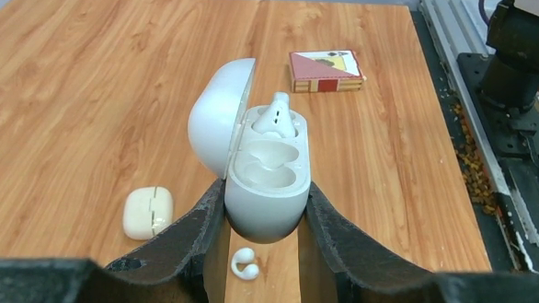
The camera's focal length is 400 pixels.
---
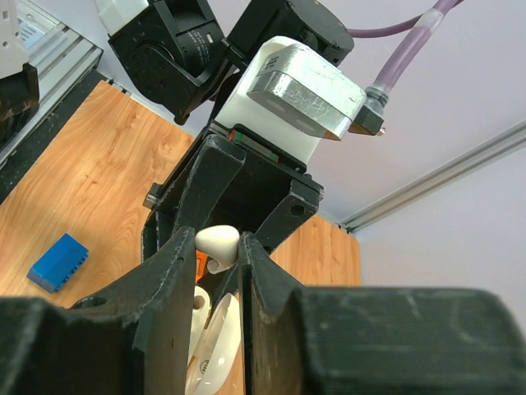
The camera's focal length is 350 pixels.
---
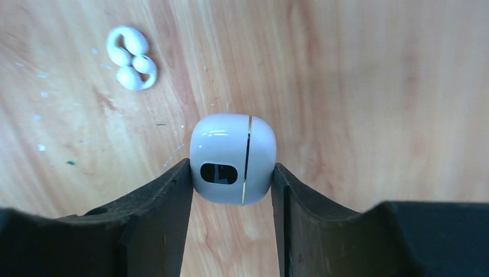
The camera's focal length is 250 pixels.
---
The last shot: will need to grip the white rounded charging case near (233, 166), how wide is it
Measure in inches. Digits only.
1.7
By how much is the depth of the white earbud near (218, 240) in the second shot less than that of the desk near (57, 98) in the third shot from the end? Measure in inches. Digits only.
15.0
